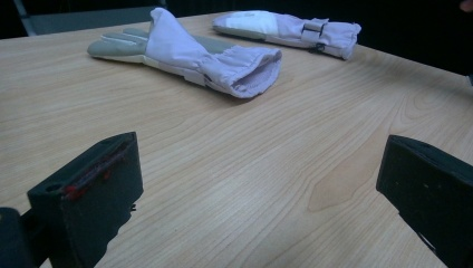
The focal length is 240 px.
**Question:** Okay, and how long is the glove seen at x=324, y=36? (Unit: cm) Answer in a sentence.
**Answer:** I'd say 23.6 cm.

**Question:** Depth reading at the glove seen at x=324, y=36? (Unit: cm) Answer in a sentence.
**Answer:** The glove seen at x=324, y=36 sits about 37.0 cm away.

